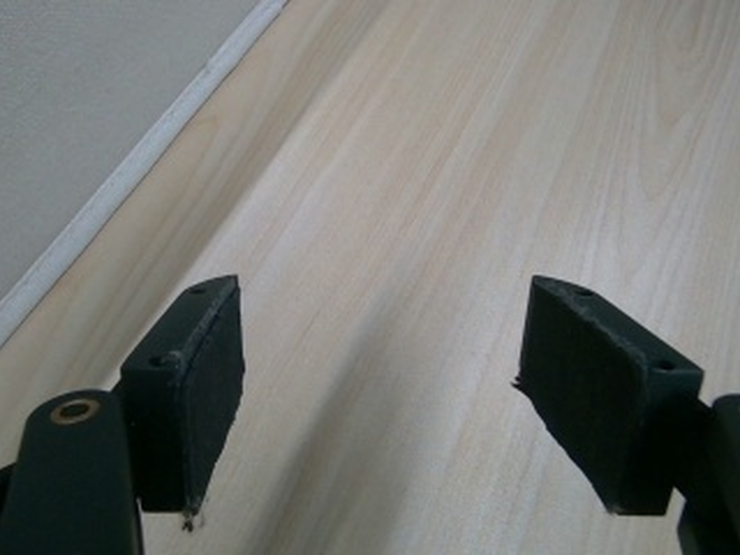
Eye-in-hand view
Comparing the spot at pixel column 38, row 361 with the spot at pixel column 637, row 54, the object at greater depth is the spot at pixel column 637, row 54.
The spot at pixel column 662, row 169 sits 0.214 m from the camera.
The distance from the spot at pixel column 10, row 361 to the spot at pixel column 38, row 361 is 0.008 m.
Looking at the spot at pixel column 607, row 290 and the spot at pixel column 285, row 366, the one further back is the spot at pixel column 607, row 290.
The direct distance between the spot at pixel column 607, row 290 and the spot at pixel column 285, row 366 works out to 0.119 m.
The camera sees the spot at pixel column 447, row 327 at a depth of 0.174 m.
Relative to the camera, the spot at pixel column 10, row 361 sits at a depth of 0.148 m.
